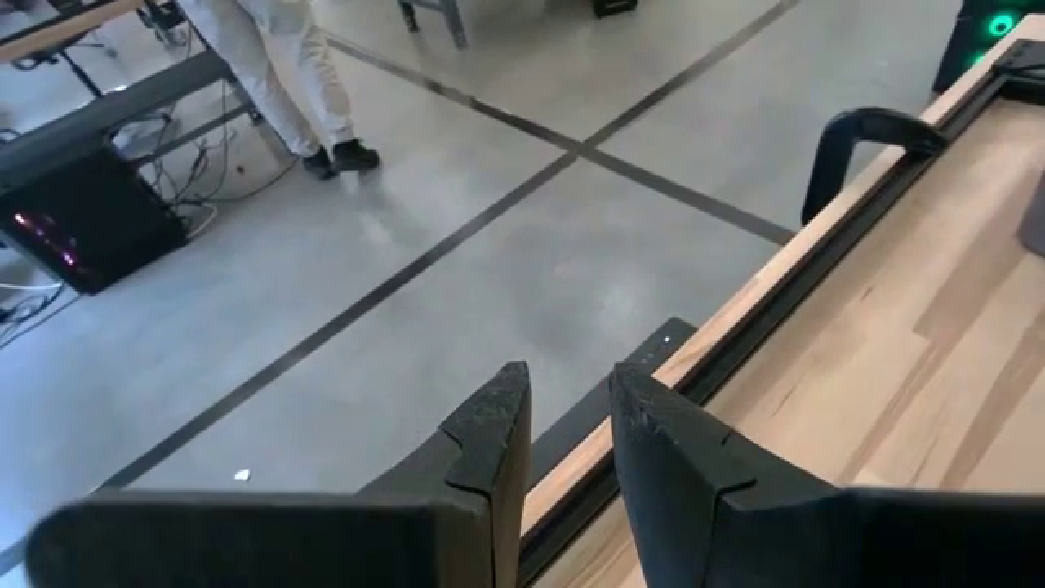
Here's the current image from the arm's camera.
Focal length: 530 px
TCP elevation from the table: 26.0 cm
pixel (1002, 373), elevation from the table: 0.0 cm
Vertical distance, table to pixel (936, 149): 2.0 cm
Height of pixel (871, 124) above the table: 3.7 cm
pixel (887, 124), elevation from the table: 4.0 cm
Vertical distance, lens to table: 35.4 cm
